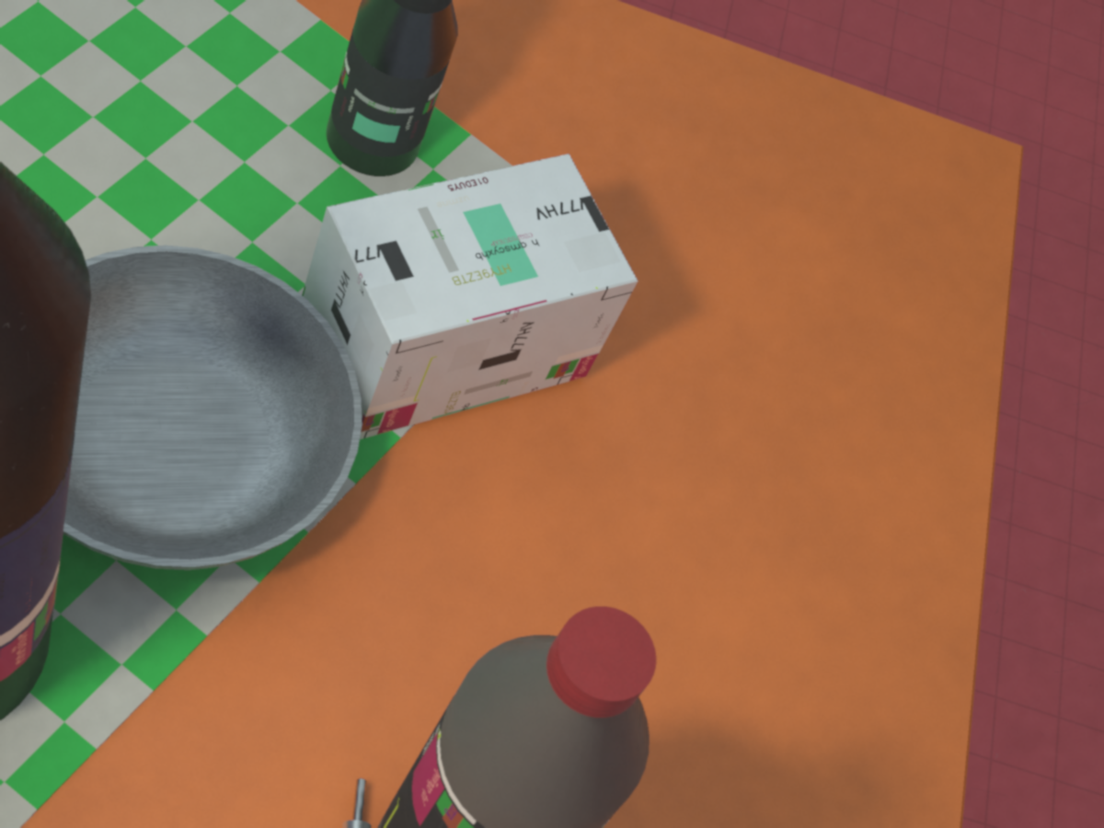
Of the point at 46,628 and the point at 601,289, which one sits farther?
the point at 601,289

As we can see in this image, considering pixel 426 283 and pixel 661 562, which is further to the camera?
pixel 661 562

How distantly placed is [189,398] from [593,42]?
0.984 feet

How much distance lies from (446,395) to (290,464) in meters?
0.072

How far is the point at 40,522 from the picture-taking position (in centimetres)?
58.8

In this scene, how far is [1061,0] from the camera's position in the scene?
6.847ft

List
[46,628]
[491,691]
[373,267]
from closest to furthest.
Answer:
[491,691], [46,628], [373,267]

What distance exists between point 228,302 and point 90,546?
0.443 feet

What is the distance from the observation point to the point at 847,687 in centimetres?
80.8

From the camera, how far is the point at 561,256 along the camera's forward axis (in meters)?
0.782

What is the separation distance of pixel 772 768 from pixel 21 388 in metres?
0.386

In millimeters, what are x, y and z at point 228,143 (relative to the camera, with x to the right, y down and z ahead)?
(-146, -122, 863)

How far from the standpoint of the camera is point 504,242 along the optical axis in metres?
0.777

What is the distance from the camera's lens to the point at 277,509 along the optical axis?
762mm

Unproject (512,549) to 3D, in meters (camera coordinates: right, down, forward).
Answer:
(-0.016, 0.057, 0.798)

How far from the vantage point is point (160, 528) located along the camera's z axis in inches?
29.63

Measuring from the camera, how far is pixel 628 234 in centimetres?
90.0
